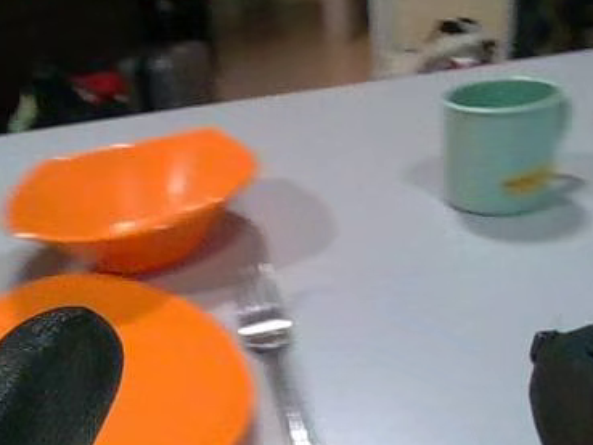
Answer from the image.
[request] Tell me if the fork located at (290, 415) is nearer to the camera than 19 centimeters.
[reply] no
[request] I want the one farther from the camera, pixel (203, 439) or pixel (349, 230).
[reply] I think pixel (349, 230).
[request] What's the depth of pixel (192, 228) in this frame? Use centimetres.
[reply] About 43.0 centimeters.
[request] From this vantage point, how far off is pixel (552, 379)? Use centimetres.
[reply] Estimated at 9.5 centimeters.
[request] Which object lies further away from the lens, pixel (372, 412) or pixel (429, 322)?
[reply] Pixel (429, 322) is the more distant one.
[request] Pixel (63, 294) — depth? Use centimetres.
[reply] Pixel (63, 294) sits about 41.4 centimeters away.
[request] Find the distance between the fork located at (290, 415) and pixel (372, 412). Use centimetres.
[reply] Close to 4.0 centimeters.
